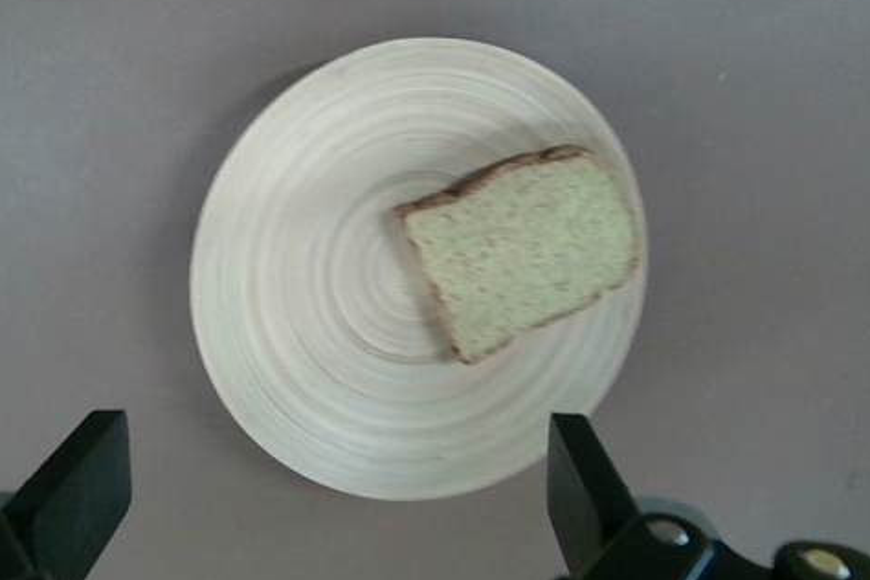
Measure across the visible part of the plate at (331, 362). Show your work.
Actual size ≈ 30.1 cm
Opposite edges: (419, 39), (419, 498)
Size in pixels = 498 - 39 = 459 px
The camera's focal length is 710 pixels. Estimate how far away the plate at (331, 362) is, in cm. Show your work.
Depth = focal length * actual size / size in pixels = 710 * 30.1 / 459 = 46.6 cm
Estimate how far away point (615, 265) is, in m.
0.469
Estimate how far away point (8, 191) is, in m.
0.423
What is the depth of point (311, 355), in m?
0.462
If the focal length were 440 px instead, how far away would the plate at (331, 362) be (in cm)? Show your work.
Depth = focal length * actual size / size in pixels = 440 * 30.1 / 459 = 28.9 cm
